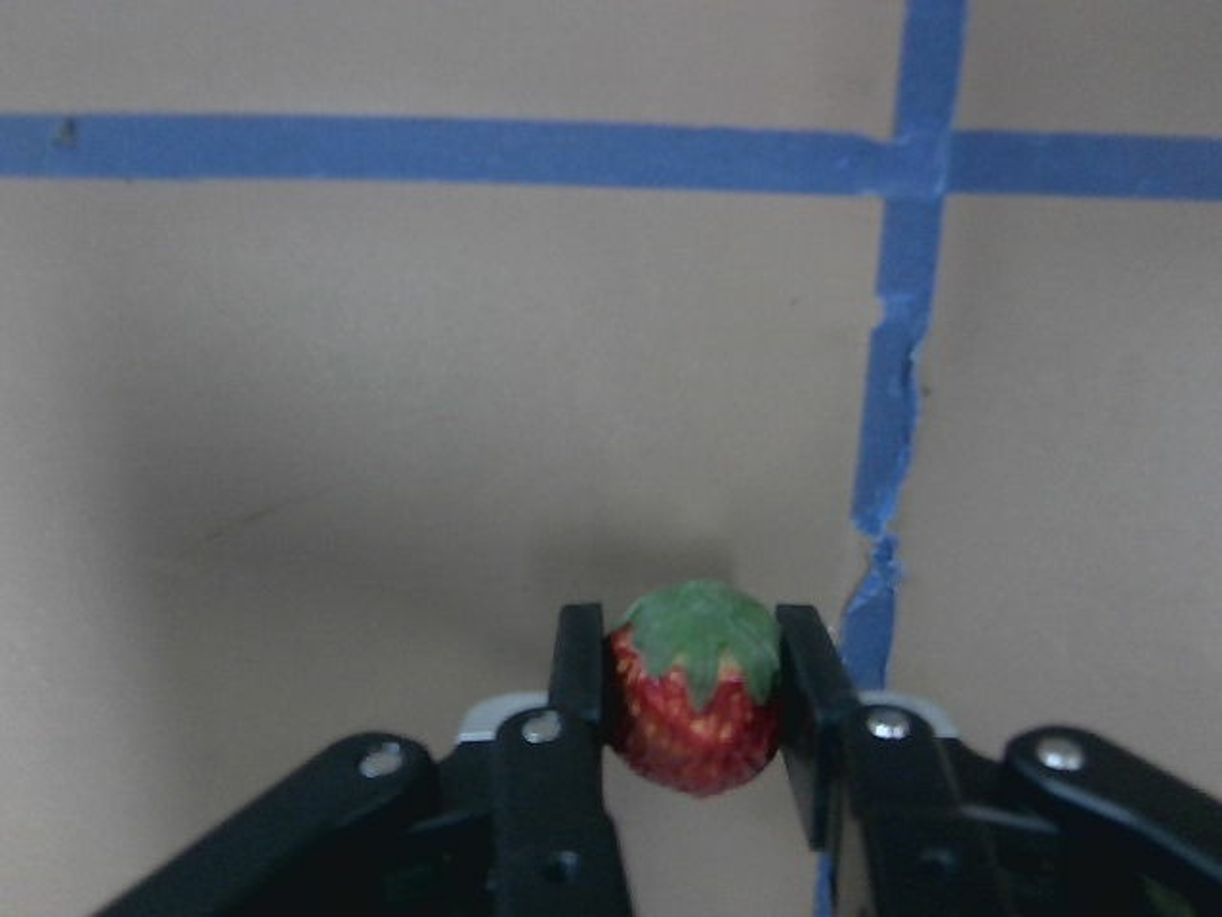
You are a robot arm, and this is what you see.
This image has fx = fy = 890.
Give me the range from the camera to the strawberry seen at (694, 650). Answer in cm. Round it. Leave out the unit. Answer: 13
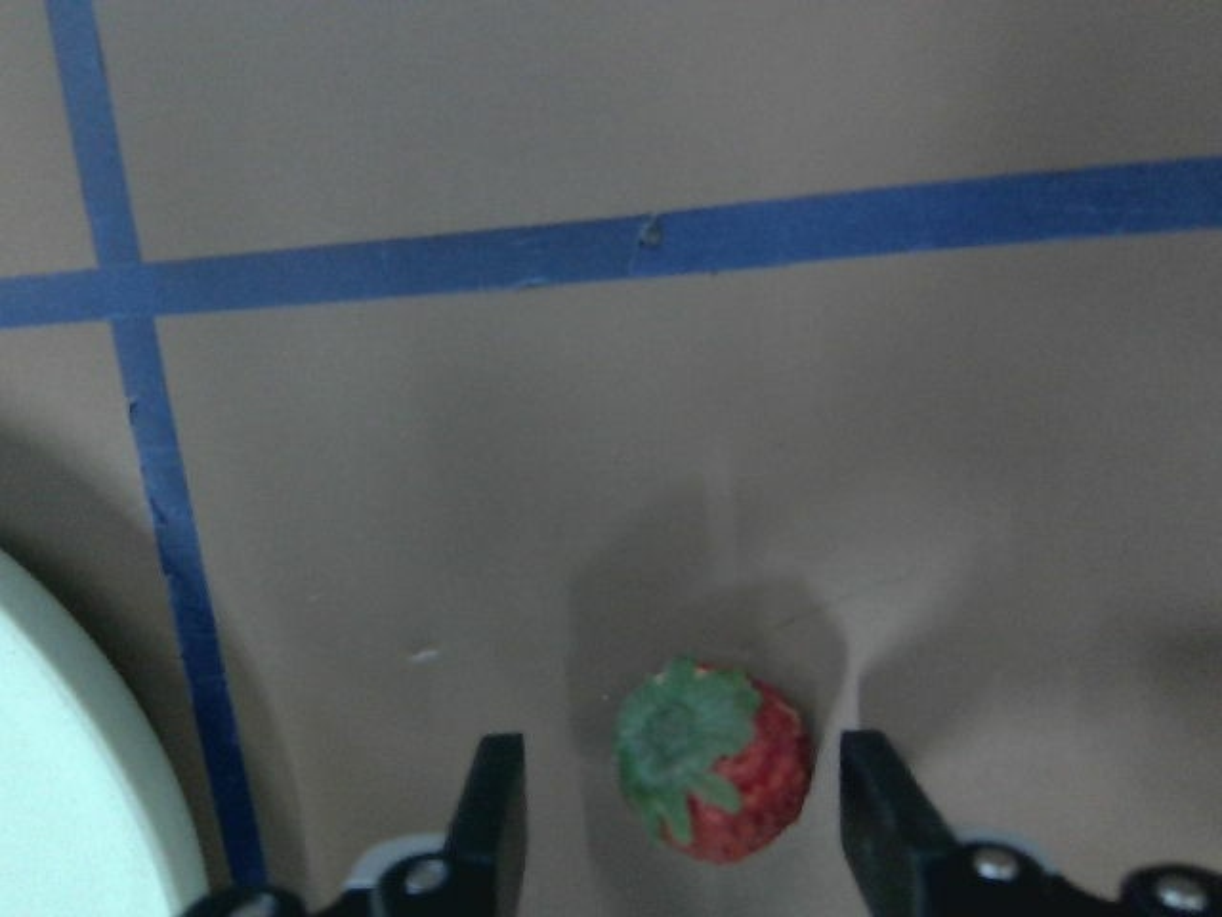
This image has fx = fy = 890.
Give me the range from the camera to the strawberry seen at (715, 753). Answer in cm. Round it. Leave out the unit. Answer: 13
